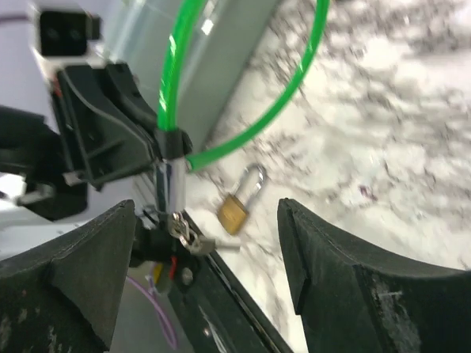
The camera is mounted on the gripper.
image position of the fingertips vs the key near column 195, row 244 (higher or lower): higher
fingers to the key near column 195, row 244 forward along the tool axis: 2.4 centimetres
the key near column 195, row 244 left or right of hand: left
